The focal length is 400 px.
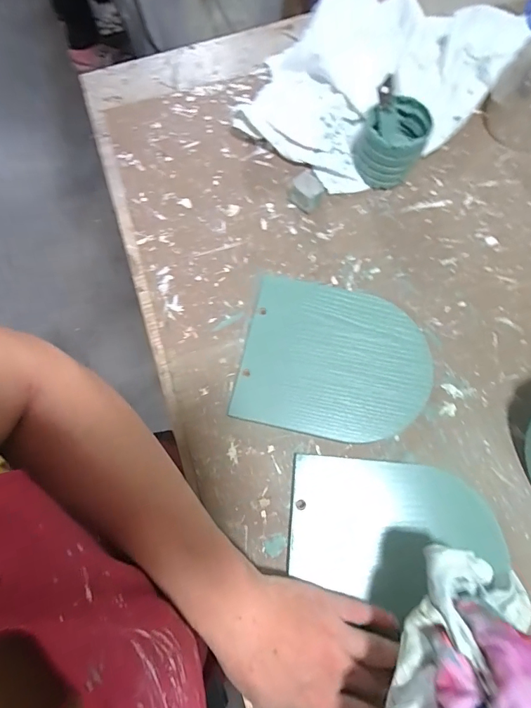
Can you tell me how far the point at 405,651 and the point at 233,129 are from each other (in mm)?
515

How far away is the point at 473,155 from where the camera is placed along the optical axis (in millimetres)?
458

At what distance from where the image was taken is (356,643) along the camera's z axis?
11.23 inches

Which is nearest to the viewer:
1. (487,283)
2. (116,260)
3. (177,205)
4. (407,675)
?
(407,675)

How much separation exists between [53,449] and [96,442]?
0.02 m

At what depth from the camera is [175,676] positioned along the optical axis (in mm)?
185

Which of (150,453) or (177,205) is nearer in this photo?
(150,453)

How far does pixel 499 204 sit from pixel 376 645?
438 mm

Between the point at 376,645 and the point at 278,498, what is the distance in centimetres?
12.4

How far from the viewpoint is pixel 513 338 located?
0.39 metres

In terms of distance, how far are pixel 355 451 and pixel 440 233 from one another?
0.25m

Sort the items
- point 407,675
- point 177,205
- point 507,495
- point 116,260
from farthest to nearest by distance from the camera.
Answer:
point 116,260 > point 177,205 > point 507,495 > point 407,675

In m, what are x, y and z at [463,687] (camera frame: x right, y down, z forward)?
(0.097, 0.163, 0.198)

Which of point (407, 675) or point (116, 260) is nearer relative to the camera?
point (407, 675)

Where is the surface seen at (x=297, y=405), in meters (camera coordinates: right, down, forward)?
(0.029, 0.047, 0.370)

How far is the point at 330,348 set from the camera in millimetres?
385

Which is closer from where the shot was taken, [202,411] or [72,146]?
[202,411]

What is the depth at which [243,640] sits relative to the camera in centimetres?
26.7

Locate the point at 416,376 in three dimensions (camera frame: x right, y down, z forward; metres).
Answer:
(0.138, 0.021, 0.369)

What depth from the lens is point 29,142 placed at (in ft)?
5.82

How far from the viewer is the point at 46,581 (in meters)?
0.17

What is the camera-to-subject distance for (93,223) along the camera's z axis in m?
1.63

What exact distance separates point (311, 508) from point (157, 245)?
307mm
